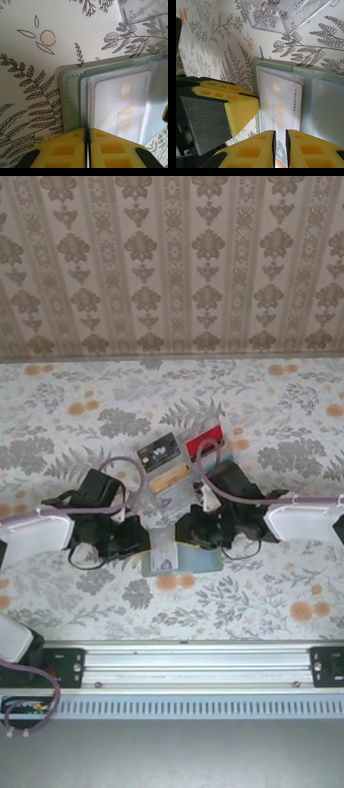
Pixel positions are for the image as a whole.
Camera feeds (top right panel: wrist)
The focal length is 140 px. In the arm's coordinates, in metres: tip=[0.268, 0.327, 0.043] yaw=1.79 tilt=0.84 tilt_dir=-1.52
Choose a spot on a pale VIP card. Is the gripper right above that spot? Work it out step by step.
Pale VIP card: at (283, 104)
Going straight down, the gripper lands at: (303, 121)
Offset right in the image ≈ -0.022 m
Offset up in the image ≈ 0.007 m
Image right, in the arm's axes = (cos(yaw), sin(yaw)) = (cos(1.79), sin(1.79)) = (-0.217, 0.976)
Image up, in the arm's axes = (-sin(yaw), cos(yaw)) = (-0.976, -0.217)
Move = offset right × image right + offset up × image up = -0.022 × (-0.217, 0.976) + 0.007 × (-0.976, -0.217) = (-0.002, -0.023) m
Target = tip + move = (0.268, 0.327) + (-0.002, -0.023) = (0.266, 0.304) m
Length of the move = √((-0.002)² + (-0.023)²) = 0.023 m
Lined up (within 0.02 m)? 0.023 ≥ 0.02, so no
